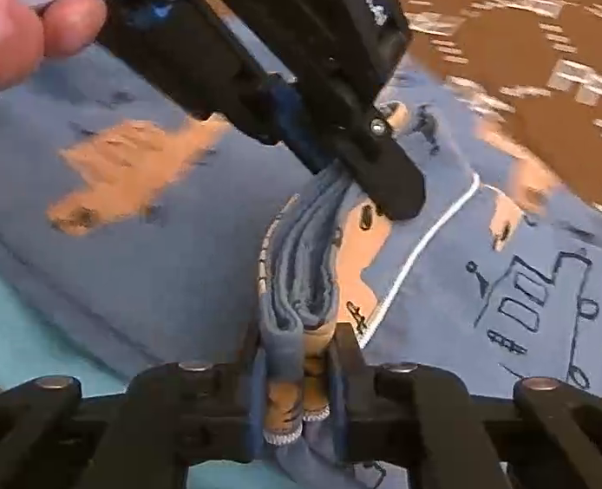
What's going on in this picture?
Black gripper jaws hold a bunched-up fold of blue fabric printed with tan and outlined vehicles, while another black tool held by a hand reaches in from above.
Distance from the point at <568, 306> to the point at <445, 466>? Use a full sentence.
Taking depth into account, the point at <445, 466> and the point at <568, 306> are 18.4 cm apart.
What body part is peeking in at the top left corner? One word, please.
Fingers
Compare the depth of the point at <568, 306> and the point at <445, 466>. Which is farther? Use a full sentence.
Of the point at <568, 306> and the point at <445, 466>, the camera is farther from the point at <568, 306>.
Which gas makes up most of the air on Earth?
Nitrogen
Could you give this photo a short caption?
A black gripper pinches a folded piece of blue printed fabric.
